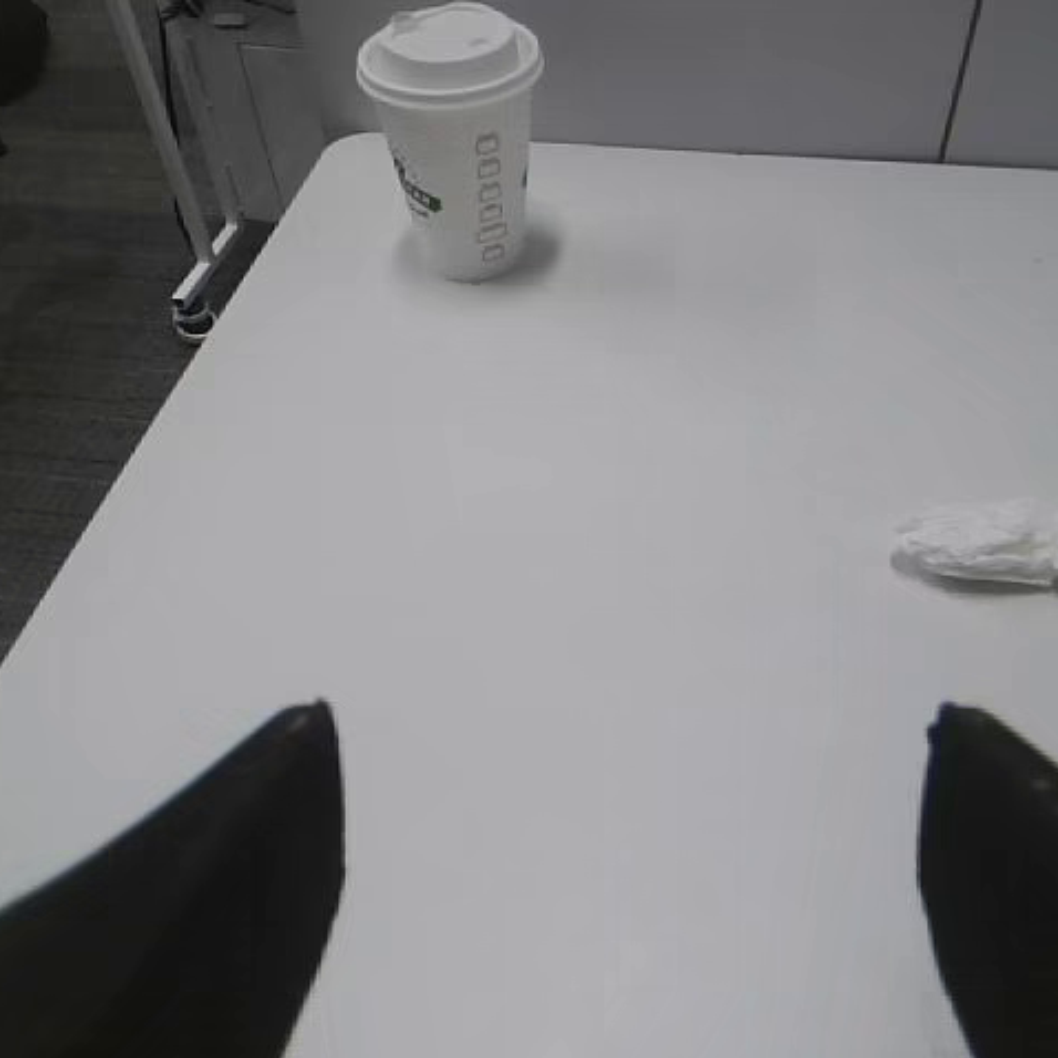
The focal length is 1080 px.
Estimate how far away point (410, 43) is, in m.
0.53
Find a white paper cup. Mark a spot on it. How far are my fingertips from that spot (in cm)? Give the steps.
Where the fingertips would meet: pixel (630, 790), depth ≈ 12.0 cm
White paper cup: pixel (450, 71), depth ≈ 51.7 cm
Forward = object depth - fingertip depth = 51.7 - 12.0 = 39.7 cm
Right of the fingertips ≈ -7.8 cm
Down from the fingertips ≈ -23.4 cm
Distance = sqrt(forward^2 + right^2 + down^2) = sqrt(39.7^2 + (-7.8)^2 + (-23.4)^2) = 46.7 cm
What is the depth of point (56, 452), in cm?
157.2
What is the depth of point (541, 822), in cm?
37.5
